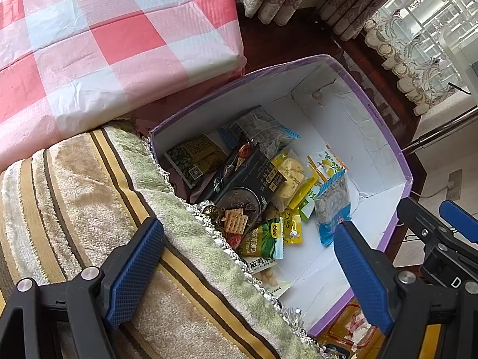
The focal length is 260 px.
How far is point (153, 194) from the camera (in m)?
0.132
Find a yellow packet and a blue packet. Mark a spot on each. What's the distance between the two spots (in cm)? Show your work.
Yellow packet: at (292, 233), depth ≈ 33.2 cm
Blue packet: at (332, 203), depth ≈ 34.8 cm
Offset in the image plane ≈ 7.0 cm
Depth offset = 34.8 - 33.2 = 1.6 cm
Straight-line distance = sqrt(offset in the image plane^2 + depth offset^2) = sqrt(7.0^2 + 1.6^2) = 7.2 cm
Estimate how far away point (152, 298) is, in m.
0.090
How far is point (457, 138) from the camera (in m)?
1.166
